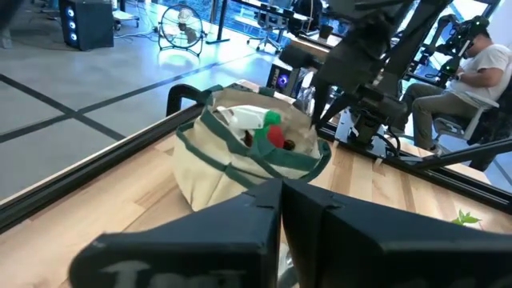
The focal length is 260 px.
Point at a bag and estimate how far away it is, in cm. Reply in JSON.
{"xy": [221, 167], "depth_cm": 30.4}
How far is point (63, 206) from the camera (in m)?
0.32
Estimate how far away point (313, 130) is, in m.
0.39
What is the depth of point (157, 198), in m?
0.37
